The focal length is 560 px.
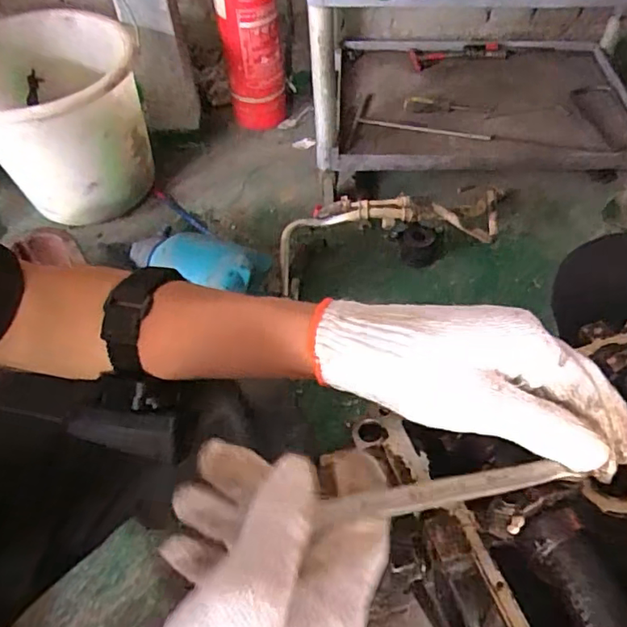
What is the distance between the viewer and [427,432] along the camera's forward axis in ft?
1.028

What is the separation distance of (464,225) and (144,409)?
0.776 meters

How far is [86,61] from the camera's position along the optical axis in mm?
1043

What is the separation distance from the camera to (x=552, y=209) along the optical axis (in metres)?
1.128

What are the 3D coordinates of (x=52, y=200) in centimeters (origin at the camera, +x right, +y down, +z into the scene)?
(-48.3, -21.4, 106.6)

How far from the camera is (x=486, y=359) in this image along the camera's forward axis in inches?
10.09

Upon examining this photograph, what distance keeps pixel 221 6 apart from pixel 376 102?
354 mm

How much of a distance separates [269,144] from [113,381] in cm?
101.1

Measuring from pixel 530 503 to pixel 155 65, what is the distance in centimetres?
107.0

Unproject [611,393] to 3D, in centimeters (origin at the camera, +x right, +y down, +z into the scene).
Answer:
(15.5, 4.1, 28.4)

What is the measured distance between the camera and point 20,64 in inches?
41.09

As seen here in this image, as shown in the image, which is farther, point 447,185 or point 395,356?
point 447,185

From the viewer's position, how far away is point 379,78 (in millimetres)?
1160

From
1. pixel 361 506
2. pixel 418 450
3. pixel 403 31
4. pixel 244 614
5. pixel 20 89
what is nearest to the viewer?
pixel 244 614

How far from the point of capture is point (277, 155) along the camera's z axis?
1.225 metres

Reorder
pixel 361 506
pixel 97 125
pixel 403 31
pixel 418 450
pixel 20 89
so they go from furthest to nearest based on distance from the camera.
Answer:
pixel 403 31 > pixel 20 89 > pixel 97 125 > pixel 418 450 > pixel 361 506

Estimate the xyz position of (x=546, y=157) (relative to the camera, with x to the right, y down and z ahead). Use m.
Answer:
(0.455, -0.304, 1.032)

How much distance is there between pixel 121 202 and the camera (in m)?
1.139

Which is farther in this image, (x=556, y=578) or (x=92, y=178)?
(x=92, y=178)

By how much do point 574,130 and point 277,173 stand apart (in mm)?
616

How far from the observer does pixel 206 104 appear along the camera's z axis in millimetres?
1315

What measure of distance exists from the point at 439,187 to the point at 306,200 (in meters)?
0.281

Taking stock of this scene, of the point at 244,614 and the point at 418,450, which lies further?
the point at 418,450
